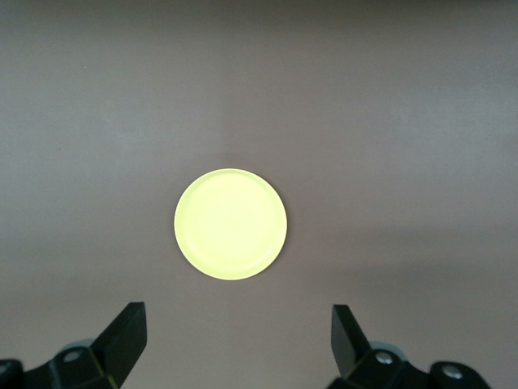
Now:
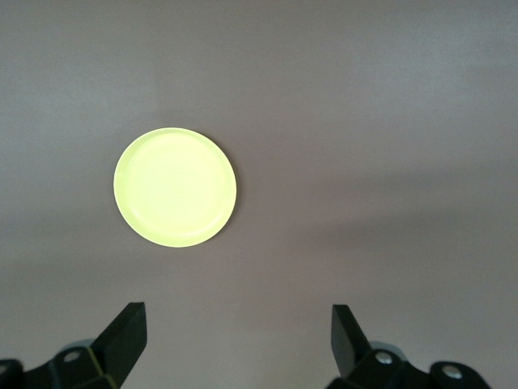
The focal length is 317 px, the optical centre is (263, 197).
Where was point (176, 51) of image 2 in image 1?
[245, 103]
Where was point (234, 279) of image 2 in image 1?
[274, 316]
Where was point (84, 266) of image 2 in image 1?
[135, 289]
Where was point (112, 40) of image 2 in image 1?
[190, 91]
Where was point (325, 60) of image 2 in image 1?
[375, 121]
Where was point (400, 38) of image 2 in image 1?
[445, 106]
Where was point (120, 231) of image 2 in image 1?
[173, 260]
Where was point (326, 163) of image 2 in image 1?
[371, 212]
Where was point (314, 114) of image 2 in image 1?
[363, 166]
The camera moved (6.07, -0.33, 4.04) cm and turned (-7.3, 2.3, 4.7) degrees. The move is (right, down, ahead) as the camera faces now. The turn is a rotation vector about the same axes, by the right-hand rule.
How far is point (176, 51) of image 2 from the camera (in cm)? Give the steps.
Same point in image 1: (245, 103)
Lens distortion: small
With the camera's turn undone = (245, 103) rotated by (7.3, -2.3, -4.7) degrees = (221, 59)
Disparity in x = 221 − 176 = 45 px
Pixels from centre = 221 − 263 = -42 px
Depth = (focal length × move right − pixels from centre × move ahead) ÷ disparity = (317 × 6.07 − (-42) × 4.04) ÷ 45 = (1924.19 − (-169.68)) ÷ 45 = 2093.87 ÷ 45 = 46.5 cm
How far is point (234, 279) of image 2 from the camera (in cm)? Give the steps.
Same point in image 1: (274, 316)
Lens distortion: small
With the camera's turn undone = (274, 316) rotated by (7.3, -2.3, -4.7) degrees = (269, 271)
Disparity in x = 269 − 234 = 35 px
Pixels from centre = 269 − 263 = 6 px
Depth = (focal length × move right − pixels from centre × move ahead) ÷ disparity = (317 × 6.07 − 6 × 4.04) ÷ 35 = (1924.19 − 24.24) ÷ 35 = 1899.95 ÷ 35 = 54.3 cm
